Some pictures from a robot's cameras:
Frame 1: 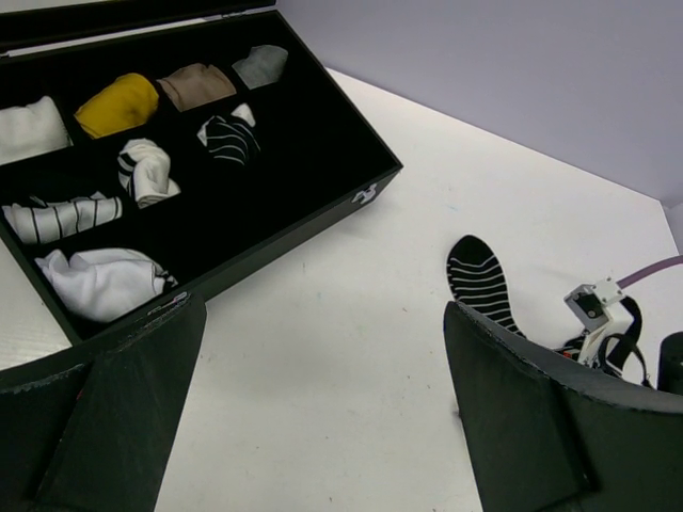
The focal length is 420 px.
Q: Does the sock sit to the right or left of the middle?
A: Left.
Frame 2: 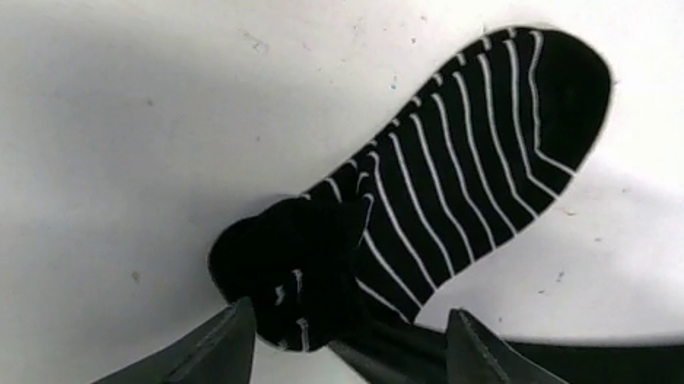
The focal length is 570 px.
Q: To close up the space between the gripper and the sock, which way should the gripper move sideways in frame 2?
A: Right.
